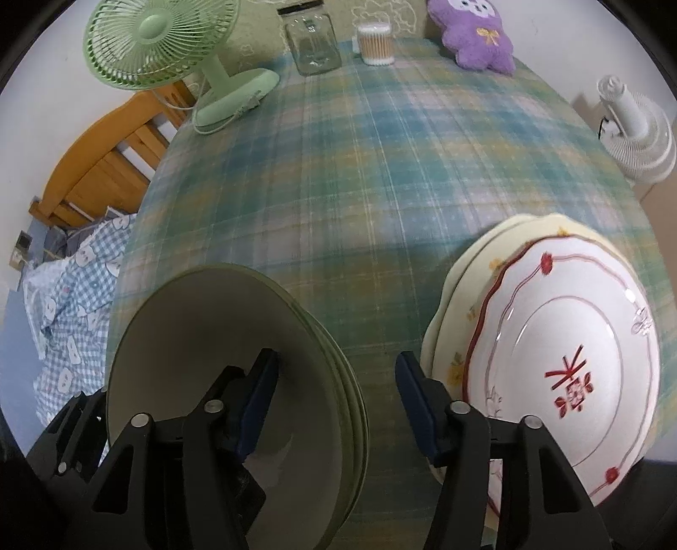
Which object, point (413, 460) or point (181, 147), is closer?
point (413, 460)

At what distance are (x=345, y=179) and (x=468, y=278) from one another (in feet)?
0.476

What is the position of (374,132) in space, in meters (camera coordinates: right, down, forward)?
(0.040, -0.166, 0.237)

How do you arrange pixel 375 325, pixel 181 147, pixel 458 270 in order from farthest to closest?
1. pixel 181 147
2. pixel 375 325
3. pixel 458 270

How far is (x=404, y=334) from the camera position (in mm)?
167

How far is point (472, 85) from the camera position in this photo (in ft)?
0.819

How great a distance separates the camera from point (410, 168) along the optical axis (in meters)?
0.212

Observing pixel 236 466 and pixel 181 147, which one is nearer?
pixel 236 466

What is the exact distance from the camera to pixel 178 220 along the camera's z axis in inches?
9.98

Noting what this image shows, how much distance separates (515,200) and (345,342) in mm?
190

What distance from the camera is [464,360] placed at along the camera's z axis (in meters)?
0.112

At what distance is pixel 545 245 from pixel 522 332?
0.175ft

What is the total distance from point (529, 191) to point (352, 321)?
20.3 cm

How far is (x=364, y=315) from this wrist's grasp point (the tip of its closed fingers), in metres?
0.054

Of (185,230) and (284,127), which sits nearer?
(185,230)

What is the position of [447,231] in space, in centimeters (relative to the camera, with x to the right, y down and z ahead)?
(8.5, -4.5, 18.5)

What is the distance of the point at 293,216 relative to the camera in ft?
0.711

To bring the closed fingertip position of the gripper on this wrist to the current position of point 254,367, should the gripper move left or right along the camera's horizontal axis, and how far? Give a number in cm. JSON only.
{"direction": "left", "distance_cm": 3.4}

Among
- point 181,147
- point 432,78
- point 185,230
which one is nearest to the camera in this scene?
point 185,230

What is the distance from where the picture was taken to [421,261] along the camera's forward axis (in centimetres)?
18.1

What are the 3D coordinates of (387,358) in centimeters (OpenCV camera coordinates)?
(3.3, 4.4, 16.4)

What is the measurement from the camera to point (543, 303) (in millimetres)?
120

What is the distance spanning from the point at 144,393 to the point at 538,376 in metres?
0.225

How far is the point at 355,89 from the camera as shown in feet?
0.913

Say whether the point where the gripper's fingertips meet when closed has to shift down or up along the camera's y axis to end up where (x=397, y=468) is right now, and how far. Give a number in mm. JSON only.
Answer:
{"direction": "down", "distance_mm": 80}

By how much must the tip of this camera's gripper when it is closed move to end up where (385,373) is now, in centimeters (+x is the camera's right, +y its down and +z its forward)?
(3.1, 1.7, 3.2)

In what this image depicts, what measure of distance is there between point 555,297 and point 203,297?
200 mm
